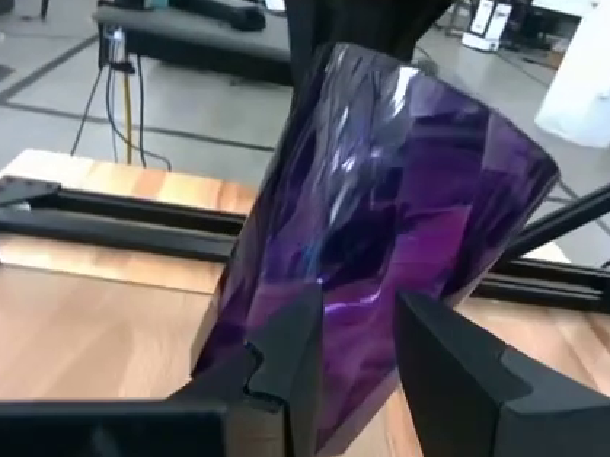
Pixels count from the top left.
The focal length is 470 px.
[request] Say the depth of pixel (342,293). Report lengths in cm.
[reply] 13.2 cm
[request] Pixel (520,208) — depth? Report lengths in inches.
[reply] 5.1 in
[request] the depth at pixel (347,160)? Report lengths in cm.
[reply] 12.7 cm
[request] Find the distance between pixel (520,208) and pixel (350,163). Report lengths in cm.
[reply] 5.0 cm
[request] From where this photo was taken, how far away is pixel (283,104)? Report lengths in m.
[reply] 3.307 m
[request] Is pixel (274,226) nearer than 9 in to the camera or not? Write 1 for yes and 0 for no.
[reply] 1
